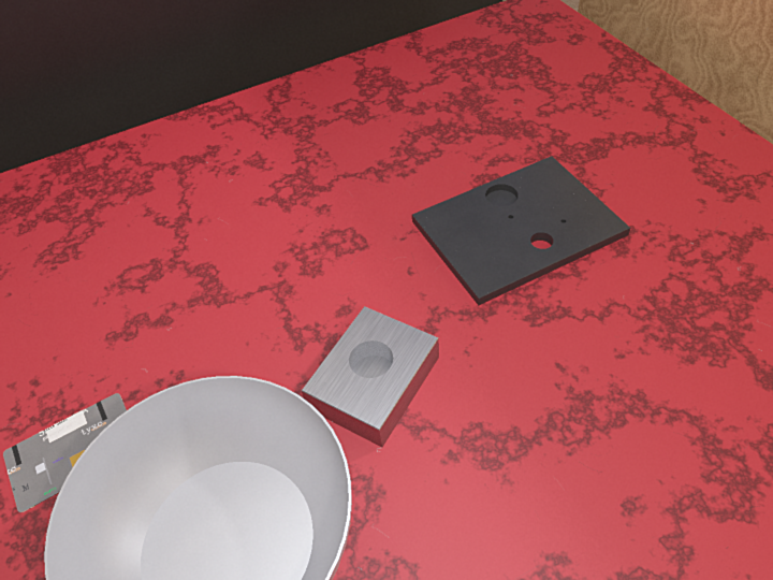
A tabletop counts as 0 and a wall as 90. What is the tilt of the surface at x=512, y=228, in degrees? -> around 0 degrees
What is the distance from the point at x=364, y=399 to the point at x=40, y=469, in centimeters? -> around 23.1 centimetres
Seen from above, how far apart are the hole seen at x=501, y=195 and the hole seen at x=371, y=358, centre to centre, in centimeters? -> around 21.0 centimetres
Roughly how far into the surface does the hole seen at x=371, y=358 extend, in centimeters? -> around 1.9 centimetres
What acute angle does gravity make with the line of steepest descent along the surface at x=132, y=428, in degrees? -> around 13 degrees
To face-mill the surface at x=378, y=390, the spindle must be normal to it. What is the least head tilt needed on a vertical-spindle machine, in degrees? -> around 0 degrees
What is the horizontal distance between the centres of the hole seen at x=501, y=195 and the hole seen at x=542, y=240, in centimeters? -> around 6.3 centimetres
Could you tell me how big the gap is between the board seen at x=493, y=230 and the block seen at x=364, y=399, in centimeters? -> around 5.7 centimetres
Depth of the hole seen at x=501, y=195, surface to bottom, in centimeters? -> around 0.7 centimetres
